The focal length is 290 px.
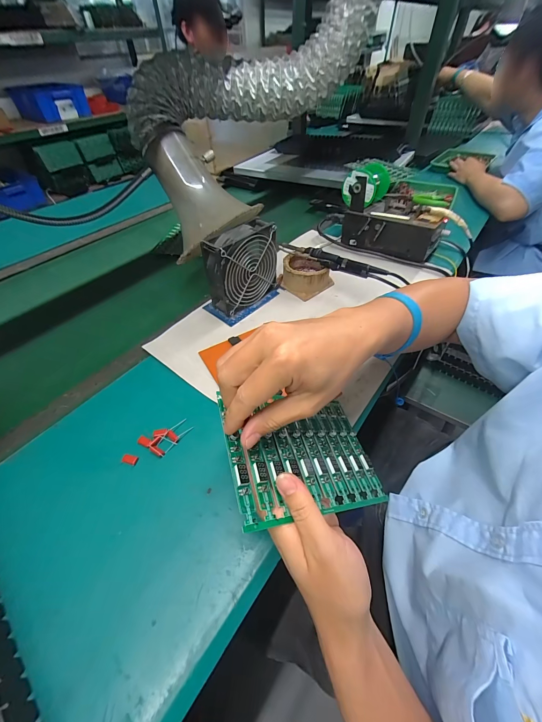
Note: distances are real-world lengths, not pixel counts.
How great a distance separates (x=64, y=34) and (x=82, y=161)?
57.1cm

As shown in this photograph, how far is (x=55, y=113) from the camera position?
5.275ft

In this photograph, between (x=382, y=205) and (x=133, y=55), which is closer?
(x=382, y=205)

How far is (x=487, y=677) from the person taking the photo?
0.194 metres

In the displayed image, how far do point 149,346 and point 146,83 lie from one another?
36.8 centimetres

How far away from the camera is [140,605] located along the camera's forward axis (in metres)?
0.241

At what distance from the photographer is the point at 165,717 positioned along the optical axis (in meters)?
0.202

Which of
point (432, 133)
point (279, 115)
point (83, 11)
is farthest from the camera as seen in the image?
point (83, 11)

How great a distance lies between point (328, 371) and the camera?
0.215 meters

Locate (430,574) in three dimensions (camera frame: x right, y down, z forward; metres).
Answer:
(0.158, 0.212, 0.285)

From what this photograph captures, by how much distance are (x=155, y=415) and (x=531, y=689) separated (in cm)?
37.7

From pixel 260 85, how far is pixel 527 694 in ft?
2.323

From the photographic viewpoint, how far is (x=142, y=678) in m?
0.213

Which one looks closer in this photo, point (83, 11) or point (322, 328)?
point (322, 328)

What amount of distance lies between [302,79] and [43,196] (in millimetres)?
1886

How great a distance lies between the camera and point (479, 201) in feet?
2.524

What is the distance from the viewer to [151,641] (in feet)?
0.740

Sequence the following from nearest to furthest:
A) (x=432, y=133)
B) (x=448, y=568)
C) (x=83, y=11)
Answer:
(x=448, y=568) → (x=432, y=133) → (x=83, y=11)

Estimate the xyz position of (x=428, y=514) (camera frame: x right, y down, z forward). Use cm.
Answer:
(18.9, 18.3, 34.3)

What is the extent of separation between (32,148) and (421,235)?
2.178m

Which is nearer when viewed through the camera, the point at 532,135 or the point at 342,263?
the point at 342,263

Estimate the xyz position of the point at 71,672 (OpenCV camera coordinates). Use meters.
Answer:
(-0.150, 0.235, 0.217)

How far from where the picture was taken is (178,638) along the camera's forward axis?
0.746ft
